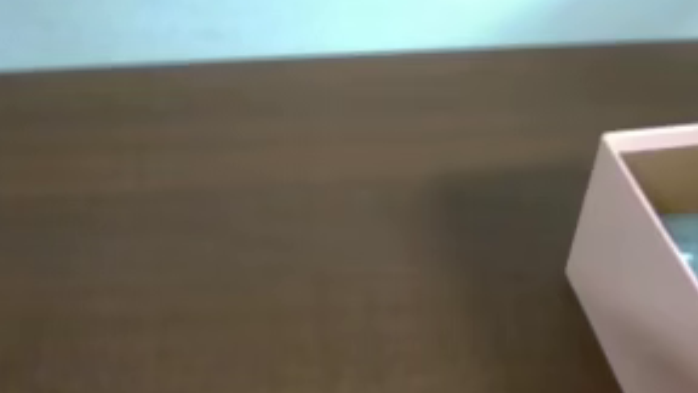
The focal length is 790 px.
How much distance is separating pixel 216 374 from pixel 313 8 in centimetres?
31.1

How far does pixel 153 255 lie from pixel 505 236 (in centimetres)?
21.2

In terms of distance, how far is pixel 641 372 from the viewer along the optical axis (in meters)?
0.375

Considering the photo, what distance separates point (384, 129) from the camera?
0.560 meters

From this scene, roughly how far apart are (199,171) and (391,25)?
0.658 ft

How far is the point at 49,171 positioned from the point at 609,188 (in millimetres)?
360

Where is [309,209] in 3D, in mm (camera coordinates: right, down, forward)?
(-25, 8, 500)

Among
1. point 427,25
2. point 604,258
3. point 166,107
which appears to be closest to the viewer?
point 604,258

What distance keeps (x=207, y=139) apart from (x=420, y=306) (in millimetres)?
206

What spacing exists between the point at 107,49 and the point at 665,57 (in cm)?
44.6

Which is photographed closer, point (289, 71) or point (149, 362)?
point (149, 362)

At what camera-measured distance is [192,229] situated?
487 millimetres

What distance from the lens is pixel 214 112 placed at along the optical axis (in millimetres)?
576

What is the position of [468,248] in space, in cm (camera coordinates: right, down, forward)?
(7.2, 3.1, 47.4)

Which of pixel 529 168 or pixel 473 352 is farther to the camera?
pixel 529 168

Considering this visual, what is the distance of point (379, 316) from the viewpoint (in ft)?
1.432

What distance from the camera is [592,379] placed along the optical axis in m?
0.405

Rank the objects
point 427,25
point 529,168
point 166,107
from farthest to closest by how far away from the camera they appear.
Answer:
point 427,25, point 166,107, point 529,168

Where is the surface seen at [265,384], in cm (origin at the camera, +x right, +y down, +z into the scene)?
(-4.2, 9.5, 40.4)

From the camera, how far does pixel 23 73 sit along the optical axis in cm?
61.6

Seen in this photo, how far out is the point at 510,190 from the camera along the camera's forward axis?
513 millimetres

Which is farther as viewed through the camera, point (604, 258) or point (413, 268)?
point (413, 268)

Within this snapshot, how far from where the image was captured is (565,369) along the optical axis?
0.410 meters
